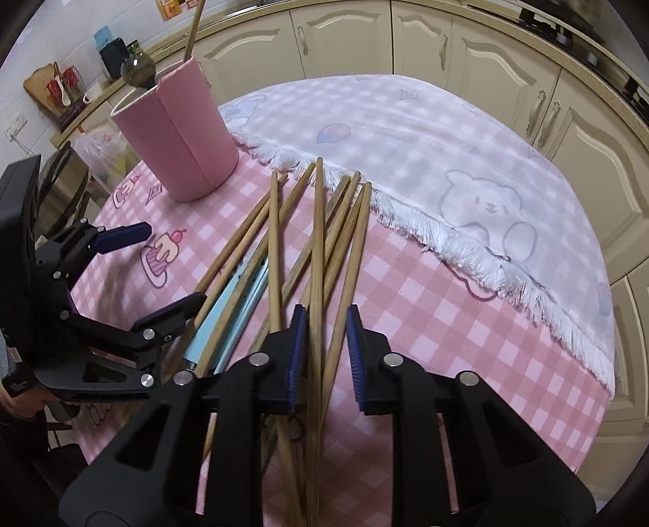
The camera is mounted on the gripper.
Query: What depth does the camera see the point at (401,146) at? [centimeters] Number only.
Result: 18.7
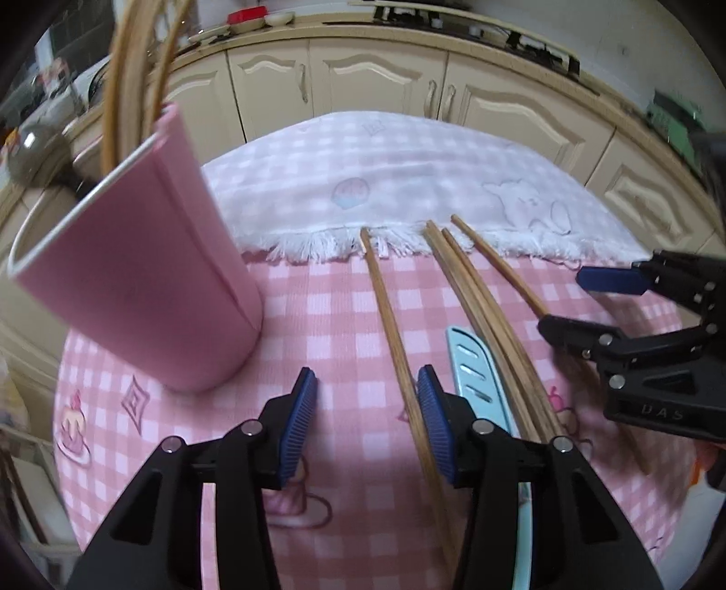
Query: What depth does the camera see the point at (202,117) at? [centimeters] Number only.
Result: 73.3
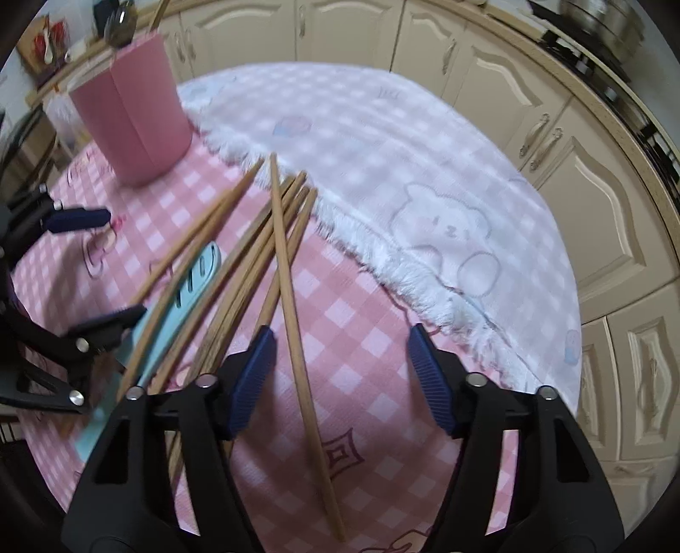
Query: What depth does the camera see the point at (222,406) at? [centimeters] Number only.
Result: 6.6
